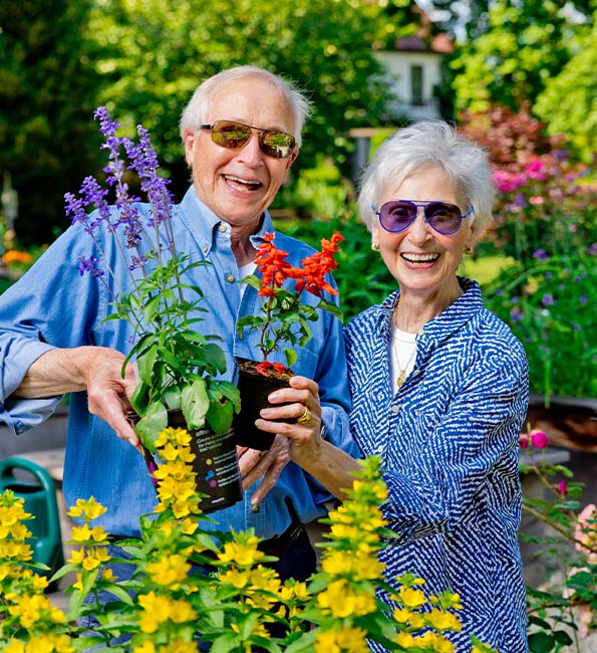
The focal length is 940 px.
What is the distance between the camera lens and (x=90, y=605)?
150cm

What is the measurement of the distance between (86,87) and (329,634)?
878 inches

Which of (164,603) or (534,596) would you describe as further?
(534,596)

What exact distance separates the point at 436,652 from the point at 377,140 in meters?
10.9

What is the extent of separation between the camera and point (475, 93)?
20828 millimetres

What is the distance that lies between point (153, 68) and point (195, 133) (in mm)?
21443

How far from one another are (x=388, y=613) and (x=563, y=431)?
11.1ft

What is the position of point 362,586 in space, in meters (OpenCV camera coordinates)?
(0.08, 0.33, 1.19)

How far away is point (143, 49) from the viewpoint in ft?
74.6

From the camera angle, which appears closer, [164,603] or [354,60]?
[164,603]

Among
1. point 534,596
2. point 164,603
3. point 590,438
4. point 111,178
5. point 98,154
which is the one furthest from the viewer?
point 98,154

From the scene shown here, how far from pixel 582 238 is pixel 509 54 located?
12.8 m

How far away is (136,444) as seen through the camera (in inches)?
67.4

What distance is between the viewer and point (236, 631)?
1.34 m

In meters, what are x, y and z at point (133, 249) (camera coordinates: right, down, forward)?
(-0.37, -0.17, 2.10)

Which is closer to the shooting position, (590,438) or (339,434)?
(339,434)

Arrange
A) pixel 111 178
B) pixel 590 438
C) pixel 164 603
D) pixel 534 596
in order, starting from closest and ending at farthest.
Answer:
pixel 164 603
pixel 111 178
pixel 534 596
pixel 590 438

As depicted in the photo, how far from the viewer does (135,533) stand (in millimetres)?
2014

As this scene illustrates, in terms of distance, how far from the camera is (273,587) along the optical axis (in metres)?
1.39

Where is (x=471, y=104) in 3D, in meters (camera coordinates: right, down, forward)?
(3.93, -5.03, 21.33)

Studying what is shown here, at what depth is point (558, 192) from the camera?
870 cm

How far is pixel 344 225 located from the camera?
4793mm

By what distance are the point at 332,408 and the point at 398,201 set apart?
1.74 ft
